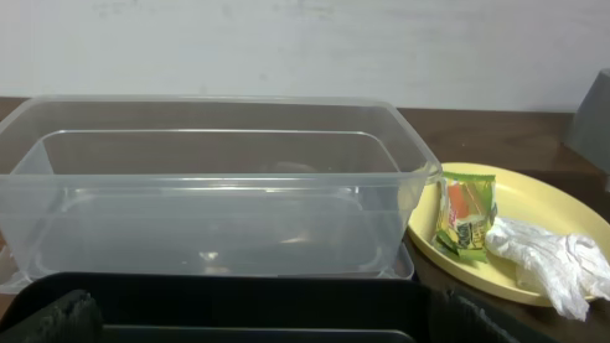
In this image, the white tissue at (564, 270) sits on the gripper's right.
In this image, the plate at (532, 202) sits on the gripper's right.
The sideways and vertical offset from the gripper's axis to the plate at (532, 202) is 27.3 cm to the right and 13.7 cm down.
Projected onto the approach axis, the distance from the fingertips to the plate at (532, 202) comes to 27.5 cm.
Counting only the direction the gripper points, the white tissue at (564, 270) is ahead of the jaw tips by 15.4 cm.
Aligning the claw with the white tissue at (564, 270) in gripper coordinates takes 21.9 cm to the right and 12.1 cm down.
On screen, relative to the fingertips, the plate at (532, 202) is higher.
